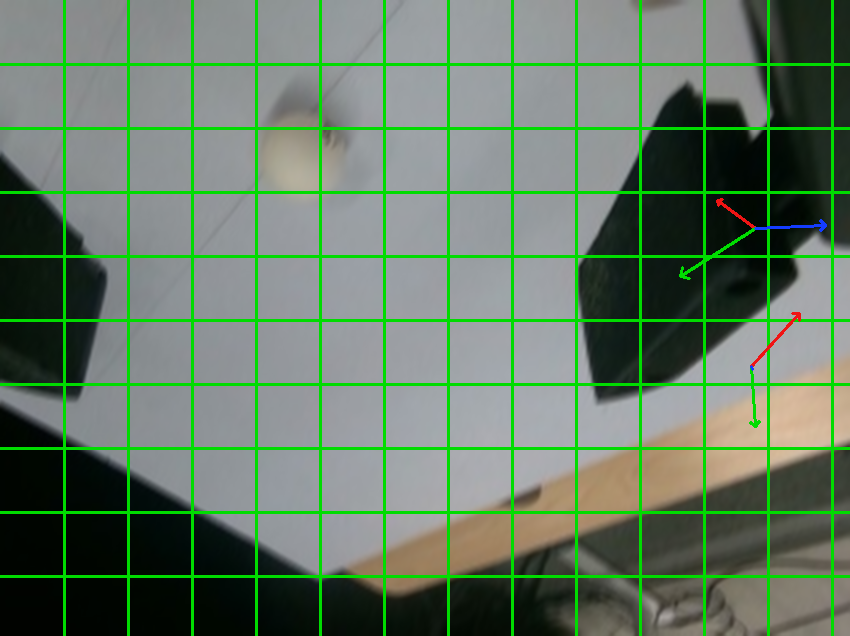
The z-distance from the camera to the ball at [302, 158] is 257 mm.
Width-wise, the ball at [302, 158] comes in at 39 mm.
